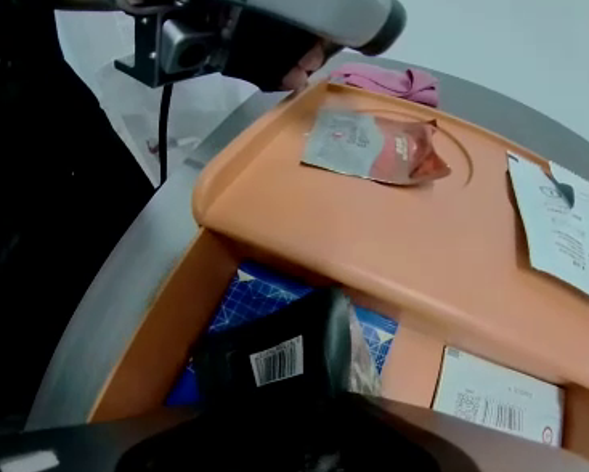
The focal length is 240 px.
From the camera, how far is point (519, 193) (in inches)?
4.14

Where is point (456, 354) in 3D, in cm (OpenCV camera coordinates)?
(9.5, 6.6, 11.3)

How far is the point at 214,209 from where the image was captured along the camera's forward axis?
105 mm

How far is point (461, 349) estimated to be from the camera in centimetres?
11.2

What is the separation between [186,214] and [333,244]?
161mm

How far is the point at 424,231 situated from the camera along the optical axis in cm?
9.6

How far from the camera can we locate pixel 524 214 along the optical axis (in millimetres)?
94

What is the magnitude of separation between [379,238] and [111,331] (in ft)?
0.617

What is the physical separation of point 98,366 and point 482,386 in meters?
0.251

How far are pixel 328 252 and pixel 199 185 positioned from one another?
61 mm

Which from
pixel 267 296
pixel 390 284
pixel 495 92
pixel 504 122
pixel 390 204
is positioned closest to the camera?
pixel 390 284

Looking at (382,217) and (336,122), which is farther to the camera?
(336,122)

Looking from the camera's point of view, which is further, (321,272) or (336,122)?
(336,122)

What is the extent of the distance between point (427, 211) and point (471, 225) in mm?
22

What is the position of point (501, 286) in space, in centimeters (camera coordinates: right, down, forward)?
(8.4, 1.7, 7.8)

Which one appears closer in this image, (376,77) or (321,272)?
(321,272)

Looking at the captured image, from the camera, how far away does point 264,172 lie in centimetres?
11.8

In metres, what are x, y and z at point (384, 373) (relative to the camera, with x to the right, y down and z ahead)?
(0.049, 0.074, 0.113)

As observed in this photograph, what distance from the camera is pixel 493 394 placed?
0.094 meters

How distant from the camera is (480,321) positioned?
7.1cm

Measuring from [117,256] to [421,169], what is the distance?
23.6 centimetres

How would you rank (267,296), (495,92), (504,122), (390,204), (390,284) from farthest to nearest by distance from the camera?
1. (495,92)
2. (504,122)
3. (267,296)
4. (390,204)
5. (390,284)

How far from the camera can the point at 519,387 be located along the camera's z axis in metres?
0.093
